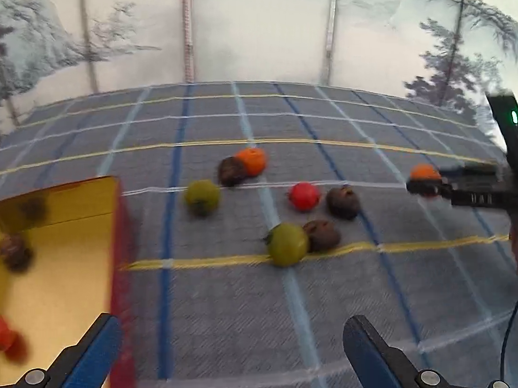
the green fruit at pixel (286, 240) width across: 1.4 inches
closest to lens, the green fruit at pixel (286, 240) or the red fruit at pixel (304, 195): the green fruit
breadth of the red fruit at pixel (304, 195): 1.2 inches
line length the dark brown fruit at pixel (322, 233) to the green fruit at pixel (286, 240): 1.7 inches
